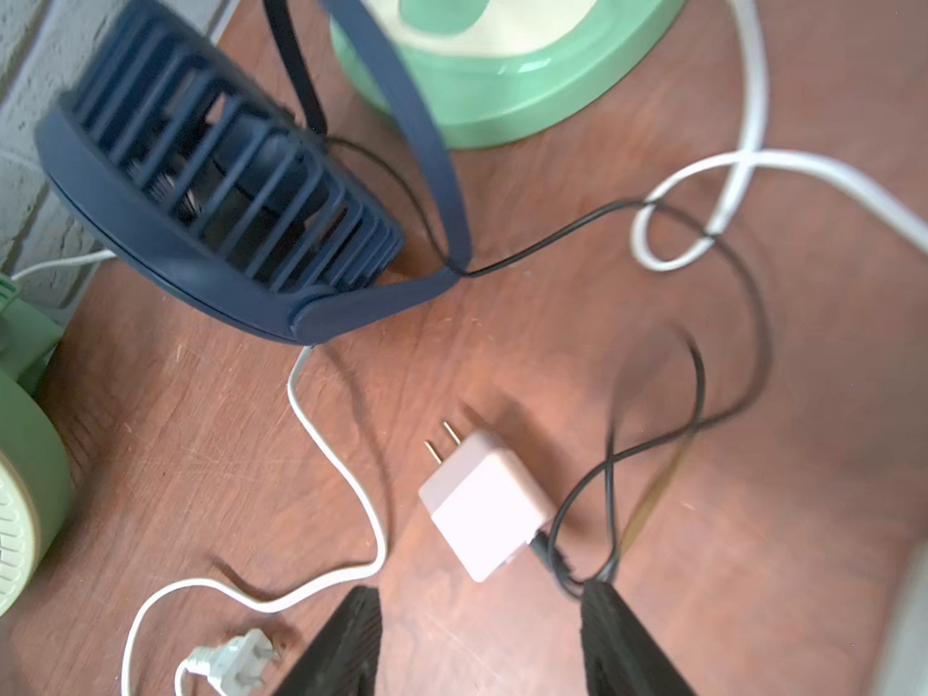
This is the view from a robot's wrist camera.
Vertical fingertip aim correction toward the white plug located at (234, 663) (wrist cam) ... down
sensor-to-white plug located at (234, 663) distance (centimetres) ... 21.2
the white plug located at (234, 663) offset left or right of the gripper (centimetres) ... 13.0 left
